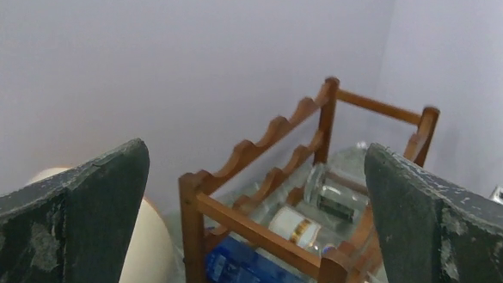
Q1. How distant is the scalloped rail located at (x=248, y=151) from the gripper fingertips?
A1. about 411 mm

